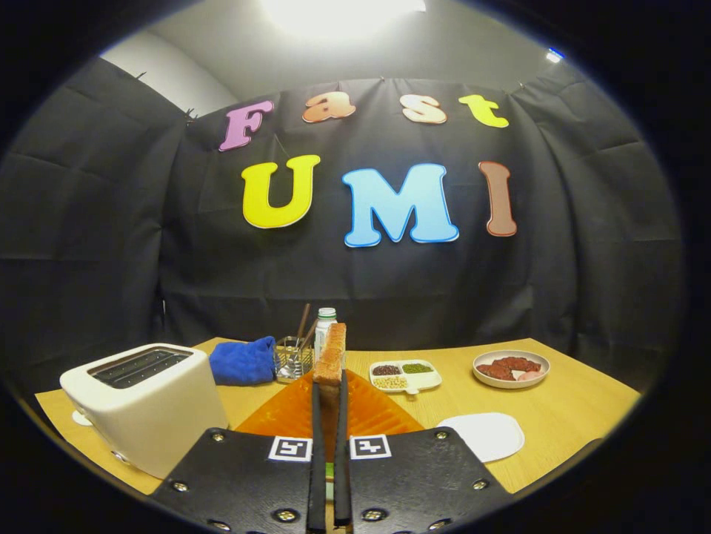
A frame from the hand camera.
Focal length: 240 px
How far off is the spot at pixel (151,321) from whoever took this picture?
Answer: 69.8 centimeters
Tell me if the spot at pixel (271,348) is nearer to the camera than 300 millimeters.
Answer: no
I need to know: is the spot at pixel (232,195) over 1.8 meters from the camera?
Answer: no
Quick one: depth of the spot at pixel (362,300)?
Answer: 72.0 centimeters
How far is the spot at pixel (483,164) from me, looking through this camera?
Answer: 67.6 centimeters
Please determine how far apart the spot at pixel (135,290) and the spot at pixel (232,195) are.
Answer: 59.5 centimeters
